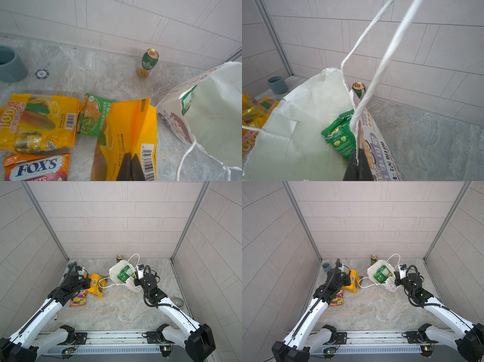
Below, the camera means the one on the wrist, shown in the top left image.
1. In this picture, how far from the camera is the spot at x=99, y=3 (metres)?
0.415 meters
2. Of the spot at x=80, y=31 and the spot at x=220, y=38, which lies nearer to the camera?
the spot at x=80, y=31
3. What's the front-to-back distance from the spot at x=144, y=149 to the spot at x=40, y=14, relative to the camera (metres)?
0.344 meters
4. Along the viewing direction, how far away is the spot at x=178, y=152 (metres)?
0.381 meters
5. Report the depth value at the spot at x=55, y=146. Report lengths in metres.
0.281 meters
